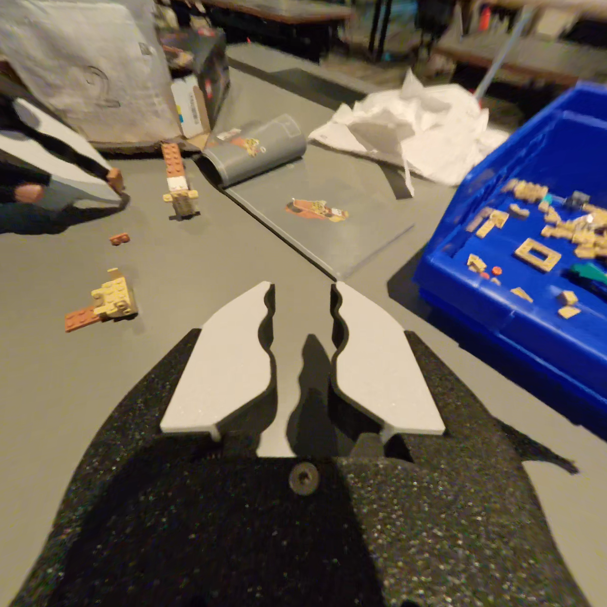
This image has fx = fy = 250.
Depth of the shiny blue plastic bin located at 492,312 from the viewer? 16.4 cm
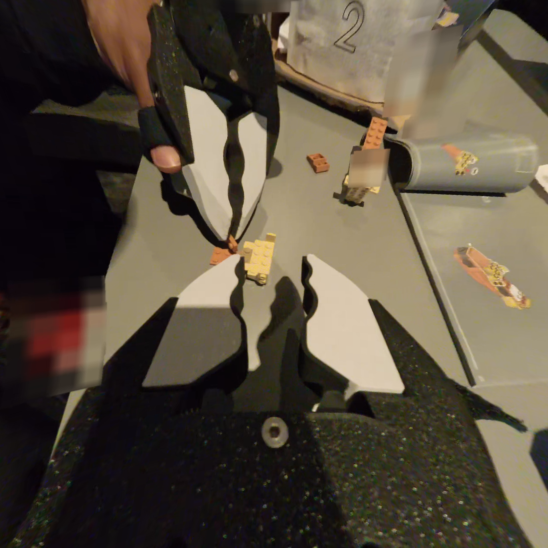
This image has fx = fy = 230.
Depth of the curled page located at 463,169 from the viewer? 22.3 cm
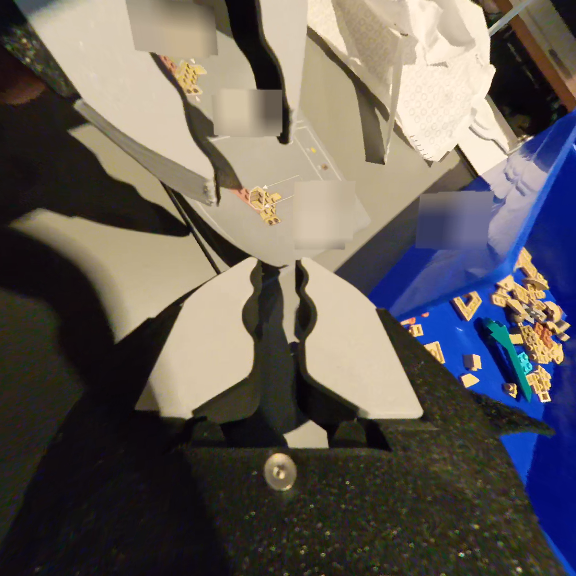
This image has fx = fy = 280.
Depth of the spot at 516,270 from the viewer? 29.8 cm
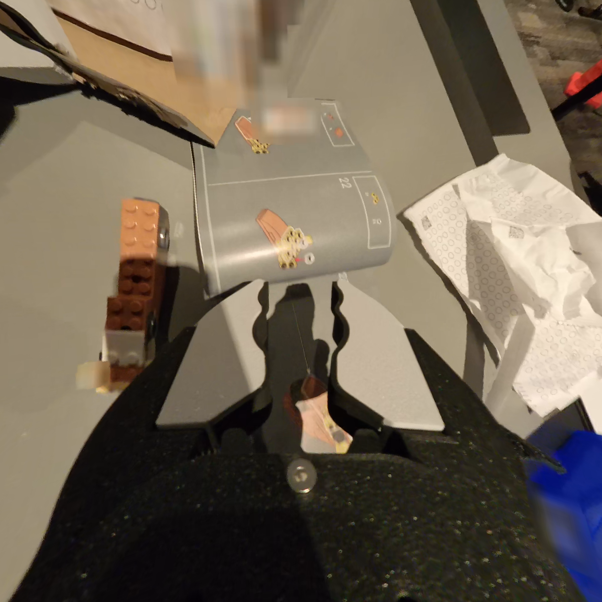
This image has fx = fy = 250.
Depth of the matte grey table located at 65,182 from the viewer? 15.2 cm
